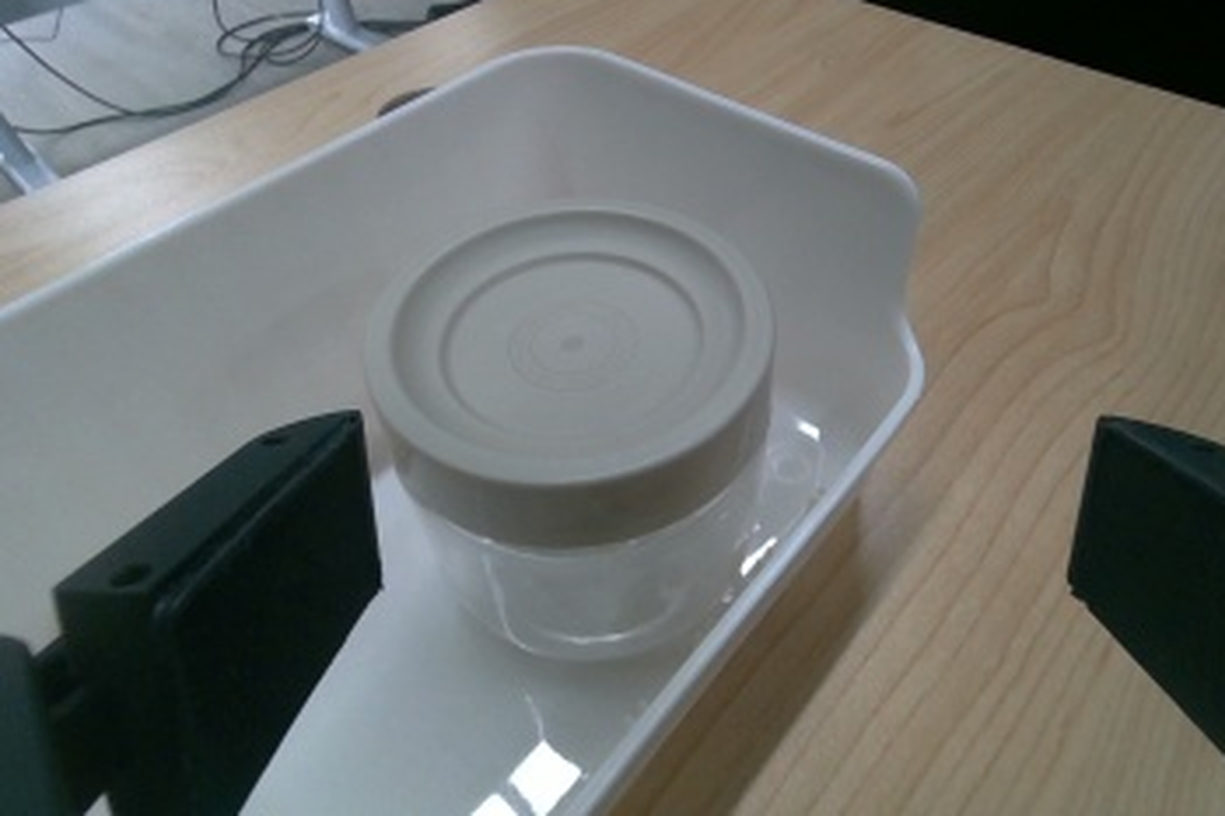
**Should someone behind the camera, looking the same way, grab the white tray seen at (92,393) with their left or right hand if they want to reach across their body?
Options: right | left**
right

**If the white tray seen at (92,393) were shoved to the right across the picture, would it head toward the middle or the edge?
Options: the edge | the middle**
the middle

